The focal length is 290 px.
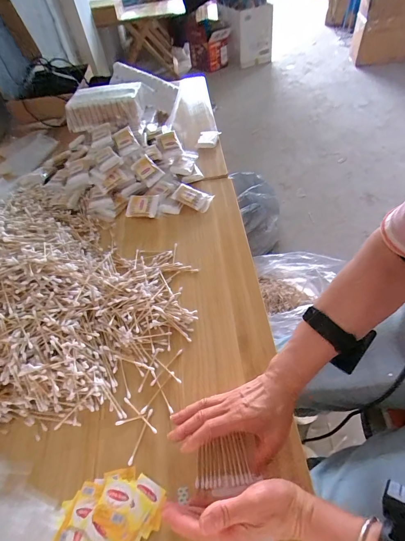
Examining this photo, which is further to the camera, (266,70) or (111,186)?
(266,70)

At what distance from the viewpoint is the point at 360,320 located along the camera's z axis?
14.37 inches

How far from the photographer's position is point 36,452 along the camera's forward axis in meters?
0.432

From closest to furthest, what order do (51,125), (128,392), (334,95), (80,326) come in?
1. (128,392)
2. (80,326)
3. (51,125)
4. (334,95)

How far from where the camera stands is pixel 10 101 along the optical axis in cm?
109.5

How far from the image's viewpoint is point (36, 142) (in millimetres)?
1005

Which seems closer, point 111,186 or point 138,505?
point 138,505

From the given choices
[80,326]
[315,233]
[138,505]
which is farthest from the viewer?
[315,233]

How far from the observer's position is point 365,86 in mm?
2106

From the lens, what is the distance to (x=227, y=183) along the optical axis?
2.707ft

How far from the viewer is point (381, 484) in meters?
0.362

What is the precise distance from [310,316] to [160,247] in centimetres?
39.6

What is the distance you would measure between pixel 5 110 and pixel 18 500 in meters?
1.275

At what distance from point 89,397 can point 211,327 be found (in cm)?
22.7

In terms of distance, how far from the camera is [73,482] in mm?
403

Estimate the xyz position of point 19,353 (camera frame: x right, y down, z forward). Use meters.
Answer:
(-0.288, 0.130, 0.460)

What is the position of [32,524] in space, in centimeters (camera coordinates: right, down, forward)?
(-20.8, 31.1, 35.8)

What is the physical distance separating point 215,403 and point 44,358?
28.0cm

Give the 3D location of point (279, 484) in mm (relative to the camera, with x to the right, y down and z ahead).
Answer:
(81, 226, 308)

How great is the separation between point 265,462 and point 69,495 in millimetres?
268

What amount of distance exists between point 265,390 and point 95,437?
26.2cm

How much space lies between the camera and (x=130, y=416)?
17.42 inches

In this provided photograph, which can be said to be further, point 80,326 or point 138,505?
point 80,326
